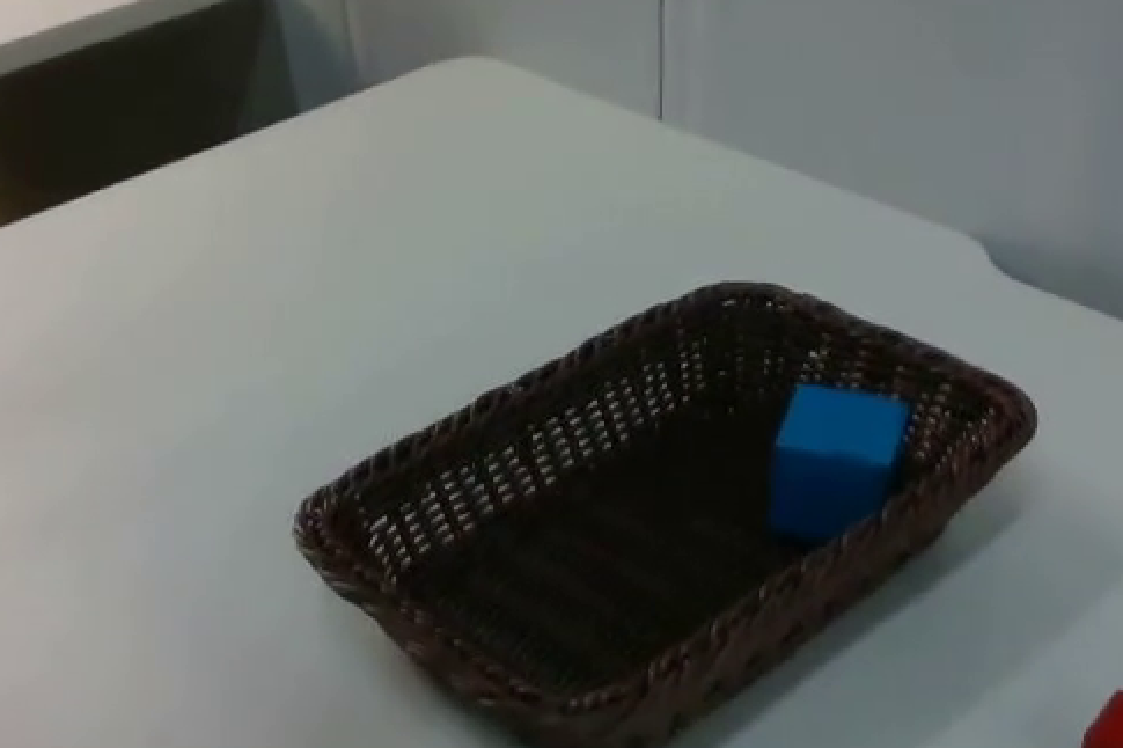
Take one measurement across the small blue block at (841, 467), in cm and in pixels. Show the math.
Real size ≈ 5.2 cm
Opposite edges: (775, 450), (892, 481)
Size in pixels = √((892 - 775)² + (481 - 450)²) = 121 px
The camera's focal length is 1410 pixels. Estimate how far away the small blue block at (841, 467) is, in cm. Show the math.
Distance = focal length × real size / size in pixels = 1410 × 5.2 / 121 = 60.6 cm
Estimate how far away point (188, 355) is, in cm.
84.1
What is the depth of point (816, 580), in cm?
55.6
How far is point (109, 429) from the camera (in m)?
0.784
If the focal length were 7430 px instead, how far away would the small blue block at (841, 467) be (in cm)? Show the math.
Distance = focal length × real size / size in pixels = 7430 × 5.2 / 121 = 319.3 cm
